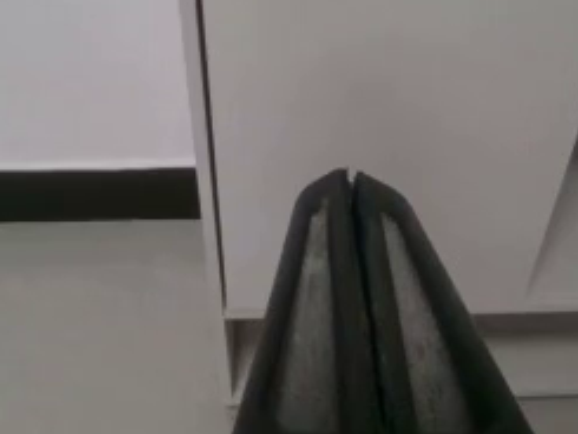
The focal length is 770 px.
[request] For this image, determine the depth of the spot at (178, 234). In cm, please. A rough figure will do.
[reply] 79
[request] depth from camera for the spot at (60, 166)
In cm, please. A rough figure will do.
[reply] 77
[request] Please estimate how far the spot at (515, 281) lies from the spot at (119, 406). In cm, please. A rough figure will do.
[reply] 35
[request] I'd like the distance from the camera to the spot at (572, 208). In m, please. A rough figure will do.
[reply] 0.65
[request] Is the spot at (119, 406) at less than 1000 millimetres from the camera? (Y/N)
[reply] Y
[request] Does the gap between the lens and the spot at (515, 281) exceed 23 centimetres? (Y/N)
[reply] Y
